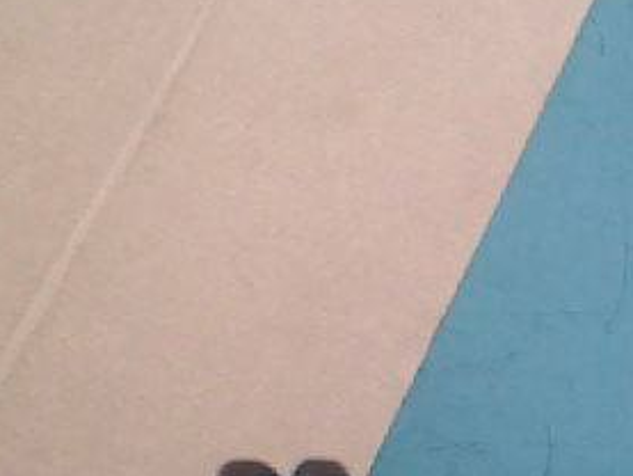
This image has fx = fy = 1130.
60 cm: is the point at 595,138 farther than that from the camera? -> no
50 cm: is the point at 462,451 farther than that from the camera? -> no
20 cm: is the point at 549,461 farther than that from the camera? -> yes
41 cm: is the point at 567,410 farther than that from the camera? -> no
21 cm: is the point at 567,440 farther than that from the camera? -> yes
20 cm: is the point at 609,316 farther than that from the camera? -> yes
